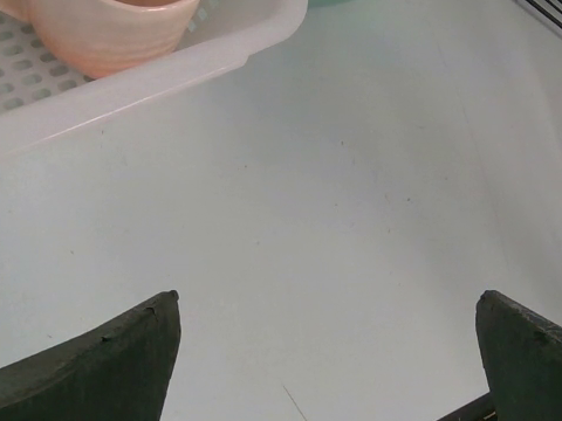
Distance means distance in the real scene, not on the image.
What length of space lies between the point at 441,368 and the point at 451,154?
0.19 metres

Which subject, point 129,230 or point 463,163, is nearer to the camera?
point 129,230

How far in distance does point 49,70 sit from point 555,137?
1.625 feet

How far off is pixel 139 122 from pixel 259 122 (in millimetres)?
84

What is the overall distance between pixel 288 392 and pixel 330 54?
266 mm

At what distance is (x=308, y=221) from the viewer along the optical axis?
0.37m

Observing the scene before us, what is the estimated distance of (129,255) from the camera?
312mm

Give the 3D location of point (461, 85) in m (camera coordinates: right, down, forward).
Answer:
(0.177, -0.122, 0.483)

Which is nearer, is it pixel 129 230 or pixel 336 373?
pixel 129 230

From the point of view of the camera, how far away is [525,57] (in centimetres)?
54.3

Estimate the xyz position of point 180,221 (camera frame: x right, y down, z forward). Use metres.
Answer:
(-0.063, 0.007, 0.331)

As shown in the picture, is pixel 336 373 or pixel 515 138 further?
pixel 515 138

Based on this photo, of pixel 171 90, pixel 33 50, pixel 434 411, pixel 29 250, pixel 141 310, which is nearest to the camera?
pixel 141 310

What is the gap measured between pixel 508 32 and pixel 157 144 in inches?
16.37

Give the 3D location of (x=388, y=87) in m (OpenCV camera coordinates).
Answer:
(0.094, -0.108, 0.439)

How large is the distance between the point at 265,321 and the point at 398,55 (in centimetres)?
26.9

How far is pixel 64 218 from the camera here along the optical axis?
0.991ft

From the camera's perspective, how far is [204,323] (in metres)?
0.32

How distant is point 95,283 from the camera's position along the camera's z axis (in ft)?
0.99

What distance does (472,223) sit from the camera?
450 mm

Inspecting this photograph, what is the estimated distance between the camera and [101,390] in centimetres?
10.0

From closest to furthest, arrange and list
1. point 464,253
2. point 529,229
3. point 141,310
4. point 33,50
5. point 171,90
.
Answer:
point 141,310 < point 171,90 < point 33,50 < point 464,253 < point 529,229

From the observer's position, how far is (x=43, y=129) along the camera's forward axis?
206mm
